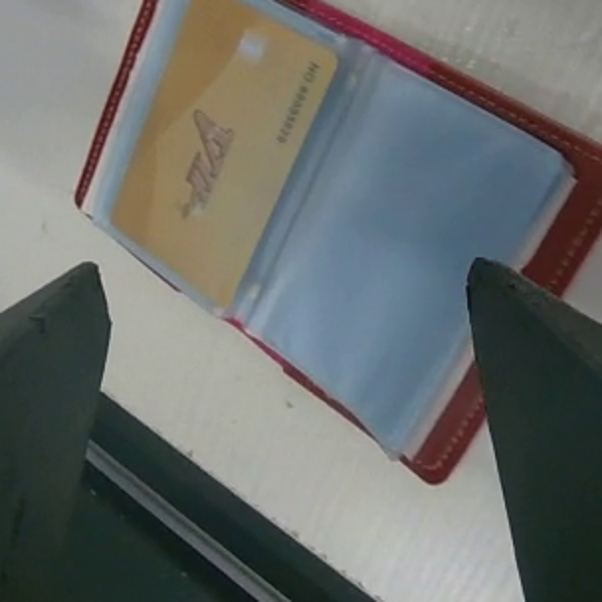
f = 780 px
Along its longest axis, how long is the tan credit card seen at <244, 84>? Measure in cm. 8.4 cm
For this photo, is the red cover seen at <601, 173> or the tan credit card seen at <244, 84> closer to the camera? the red cover
